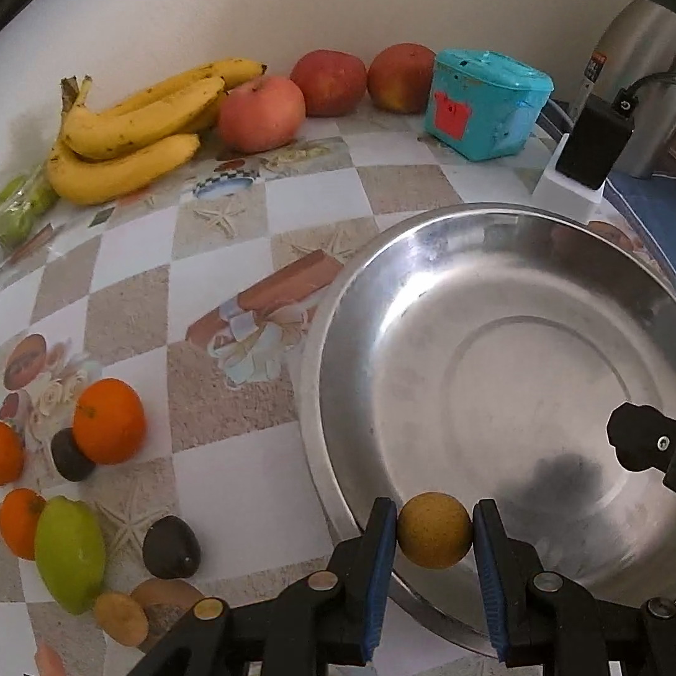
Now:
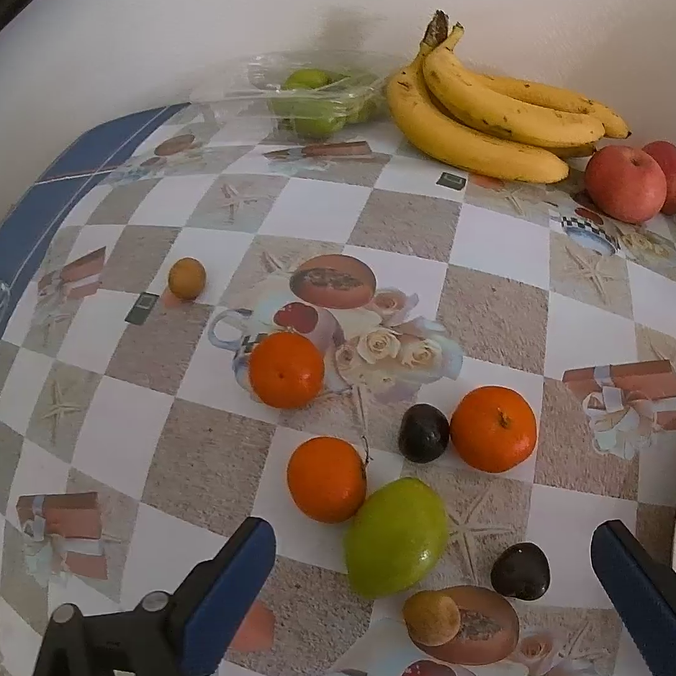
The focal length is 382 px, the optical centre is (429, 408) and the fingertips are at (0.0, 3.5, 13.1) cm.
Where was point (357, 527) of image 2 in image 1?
[37, 557]
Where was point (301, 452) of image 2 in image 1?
[2, 511]
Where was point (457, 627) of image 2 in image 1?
[143, 621]
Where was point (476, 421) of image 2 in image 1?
[77, 425]
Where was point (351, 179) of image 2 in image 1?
[33, 266]
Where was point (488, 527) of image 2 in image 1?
[147, 515]
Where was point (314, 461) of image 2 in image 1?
[6, 514]
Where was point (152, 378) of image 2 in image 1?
out of view
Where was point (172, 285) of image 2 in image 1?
out of view
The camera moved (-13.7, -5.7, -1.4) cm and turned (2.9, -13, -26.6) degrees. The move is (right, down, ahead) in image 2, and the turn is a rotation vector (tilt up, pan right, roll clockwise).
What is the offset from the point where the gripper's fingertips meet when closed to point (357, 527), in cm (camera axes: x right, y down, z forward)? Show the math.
Same point in image 1: (37, 557)
Lens distortion: too large to triangulate
Estimated depth ≈ 14.2 cm
Right of the camera ≈ -2.8 cm
Down from the camera ≈ 4.7 cm
Offset = (right, down, depth) - fingertips = (-2.8, 4.7, 14.2) - (0.0, 3.5, 13.1) = (-2.8, 1.2, 1.1) cm
If I closed now, would that point be between the fingertips? maybe
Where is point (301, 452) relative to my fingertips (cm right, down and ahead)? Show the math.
Same point in image 1: (2, 511)
Lens distortion: too large to triangulate
Estimated depth ≈ 14.9 cm
Right of the camera ≈ -5.2 cm
Down from the camera ≈ 1.8 cm
Offset = (right, down, depth) - fingertips = (-5.2, 1.8, 14.9) - (0.0, 3.5, 13.1) = (-5.2, -1.7, 1.8) cm
If I closed now, would that point be between the fingertips? no
